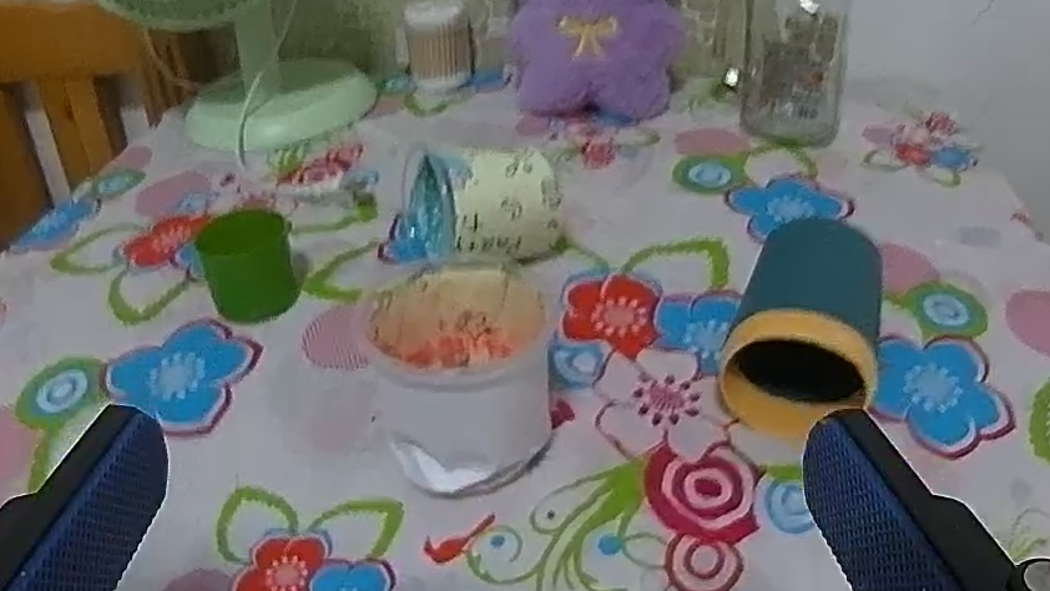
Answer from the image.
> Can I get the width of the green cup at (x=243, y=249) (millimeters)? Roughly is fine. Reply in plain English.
My estimate is 47 millimetres.
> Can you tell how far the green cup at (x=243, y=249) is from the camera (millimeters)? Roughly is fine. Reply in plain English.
The green cup at (x=243, y=249) sits about 416 millimetres away.
